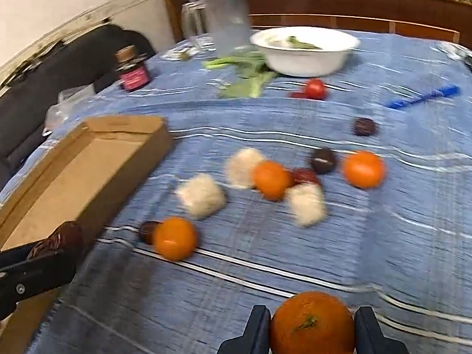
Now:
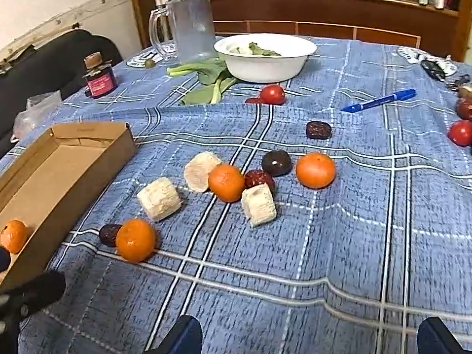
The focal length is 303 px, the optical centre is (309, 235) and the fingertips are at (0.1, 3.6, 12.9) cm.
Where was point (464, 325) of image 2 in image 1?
out of view
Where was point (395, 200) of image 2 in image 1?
[443, 203]
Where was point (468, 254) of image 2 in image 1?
out of view
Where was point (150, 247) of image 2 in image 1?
[191, 246]
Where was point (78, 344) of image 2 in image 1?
[111, 344]
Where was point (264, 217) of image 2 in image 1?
[311, 218]
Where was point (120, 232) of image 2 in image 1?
[159, 230]
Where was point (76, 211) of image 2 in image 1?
[111, 207]
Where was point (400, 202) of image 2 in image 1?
[449, 205]
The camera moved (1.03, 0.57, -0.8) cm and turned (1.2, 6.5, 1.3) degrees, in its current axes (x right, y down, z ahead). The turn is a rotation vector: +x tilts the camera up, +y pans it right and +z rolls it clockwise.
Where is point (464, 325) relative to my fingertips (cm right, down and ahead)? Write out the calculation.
Match in image 1: out of view, so can't triangulate
Estimated depth ≈ 17.9 cm
Right of the camera ≈ 10.5 cm
Down from the camera ≈ 6.1 cm
Offset = (right, down, depth) − fingertips = (10.5, 6.1, 17.9) − (0.1, 3.6, 12.9) = (10.4, 2.5, 5.0) cm
Would closing now pinch that exact spot? no
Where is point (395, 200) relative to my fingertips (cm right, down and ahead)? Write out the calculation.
Match in image 1: (443, 203)
Lens distortion: too large to triangulate
Estimated depth ≈ 25.4 cm
Right of the camera ≈ 7.4 cm
Down from the camera ≈ -3.0 cm
Offset = (right, down, depth) − fingertips = (7.4, -3.0, 25.4) − (0.1, 3.6, 12.9) = (7.3, -6.6, 12.5) cm
Would closing now pinch that exact spot? no
